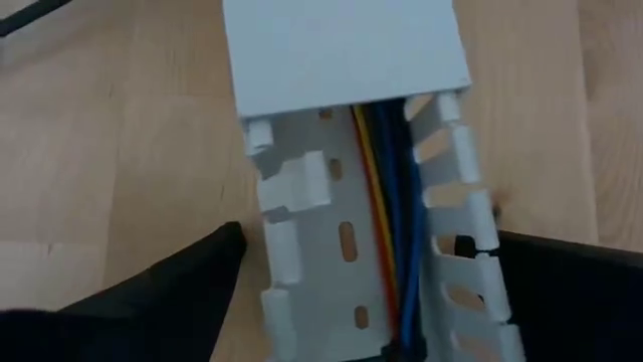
Q: What distance is pixel 399,191 from the camera at?
A: 9.9 centimeters
Q: is pixel 100,262 closer than 20 centimeters to the camera
A: Yes
Q: please estimate depth for pixel 267,108
A: 7.4 centimeters
Q: What's the z-distance of pixel 142,25 from the camera?
A: 11.3 centimeters
Q: Is pixel 363,272 out past 5 centimeters from the camera?
A: Yes
Q: How far from the camera would you say pixel 213,213 is?
A: 10.5 centimeters
